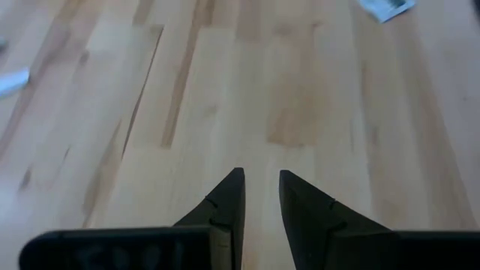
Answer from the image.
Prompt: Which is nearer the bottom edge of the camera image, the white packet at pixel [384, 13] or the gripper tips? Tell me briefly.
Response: The gripper tips are nearer the bottom of the camera image than the white packet at pixel [384, 13].

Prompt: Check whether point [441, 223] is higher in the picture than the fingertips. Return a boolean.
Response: False.

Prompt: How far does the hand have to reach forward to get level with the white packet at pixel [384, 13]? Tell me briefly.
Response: Roughly 21.4 cm.

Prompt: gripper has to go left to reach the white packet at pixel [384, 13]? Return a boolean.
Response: false

